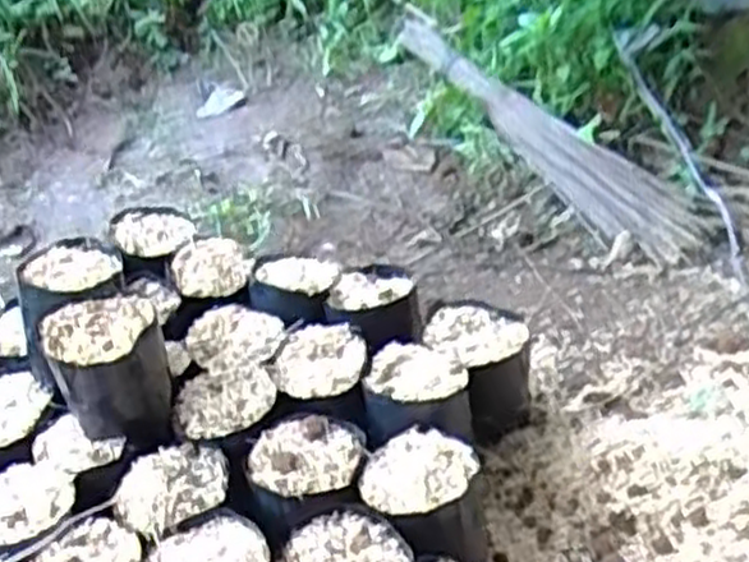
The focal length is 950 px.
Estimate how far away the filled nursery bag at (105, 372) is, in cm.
80.4
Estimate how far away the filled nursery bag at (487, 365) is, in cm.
89.4
